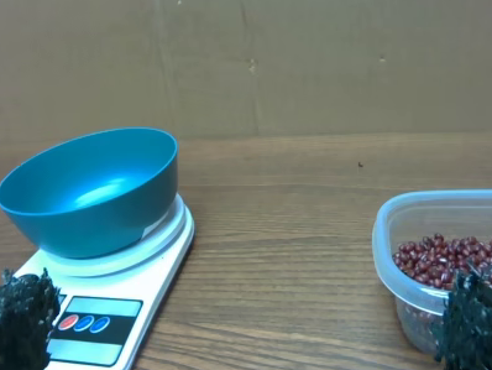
Please find the distance between the blue bowl located at (116, 177) and the gripper's fingertips.
Approx. 39.6 centimetres
what's the side-to-side gap from the fingers to the white scale located at (114, 286)
12.1 centimetres to the left
How far should the end effector advance along its axis to be level with the white scale located at (114, 286)?
Approx. 18.9 centimetres
